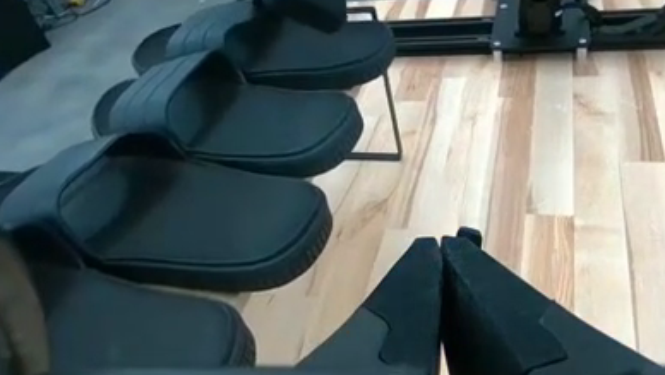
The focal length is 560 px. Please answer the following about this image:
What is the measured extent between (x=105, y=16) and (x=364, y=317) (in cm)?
384.8

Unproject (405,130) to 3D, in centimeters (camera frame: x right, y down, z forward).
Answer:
(8.8, -6.8, 65.8)

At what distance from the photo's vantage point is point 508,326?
66 mm

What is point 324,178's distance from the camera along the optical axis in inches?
24.77

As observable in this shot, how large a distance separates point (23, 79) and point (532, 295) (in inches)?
137.48

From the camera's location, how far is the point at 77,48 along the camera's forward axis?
3.230 m

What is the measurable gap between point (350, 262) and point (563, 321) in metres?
0.468

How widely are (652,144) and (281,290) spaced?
0.402 m

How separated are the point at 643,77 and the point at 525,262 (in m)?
0.318

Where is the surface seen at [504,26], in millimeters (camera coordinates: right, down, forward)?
(235, -220, 729)

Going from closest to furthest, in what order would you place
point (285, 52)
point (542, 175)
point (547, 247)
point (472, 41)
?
point (285, 52), point (547, 247), point (542, 175), point (472, 41)

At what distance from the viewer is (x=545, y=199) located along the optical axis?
52.7cm

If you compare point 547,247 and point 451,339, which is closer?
point 451,339

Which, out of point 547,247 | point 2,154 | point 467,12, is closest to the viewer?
point 547,247

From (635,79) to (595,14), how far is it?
0.121 m

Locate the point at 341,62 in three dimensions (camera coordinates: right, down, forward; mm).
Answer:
(7, -87, 384)

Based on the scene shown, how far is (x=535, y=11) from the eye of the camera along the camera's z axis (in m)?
0.674

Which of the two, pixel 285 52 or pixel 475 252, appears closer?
pixel 475 252

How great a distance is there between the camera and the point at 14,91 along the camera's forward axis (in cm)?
298.4

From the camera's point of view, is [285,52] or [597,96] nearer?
[285,52]

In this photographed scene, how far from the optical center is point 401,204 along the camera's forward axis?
0.570m

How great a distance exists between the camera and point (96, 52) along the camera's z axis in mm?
3135

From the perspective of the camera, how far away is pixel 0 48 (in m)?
3.127
